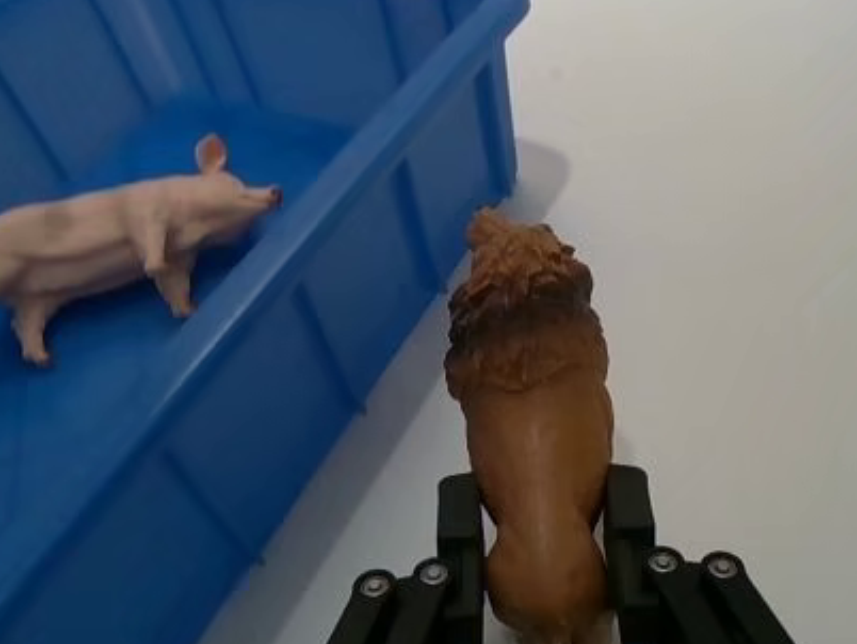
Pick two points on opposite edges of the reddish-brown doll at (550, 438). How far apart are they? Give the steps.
Real size ≈ 2.9 cm
Edges: (468, 445), (612, 433)
Size in pixels = √((612 - 468)² + (445 - 433)²) = 144 px
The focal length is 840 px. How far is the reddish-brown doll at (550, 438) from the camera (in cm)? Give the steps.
Distance from the camera = focal length × real size / size in pixels = 840 × 2.9 / 144 = 16.9 cm
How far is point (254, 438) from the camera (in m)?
0.19
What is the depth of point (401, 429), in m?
0.23
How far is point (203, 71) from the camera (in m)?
0.33
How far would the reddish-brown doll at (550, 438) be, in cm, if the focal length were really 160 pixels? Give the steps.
Distance from the camera = focal length × real size / size in pixels = 160 × 2.9 / 144 = 3.2 cm
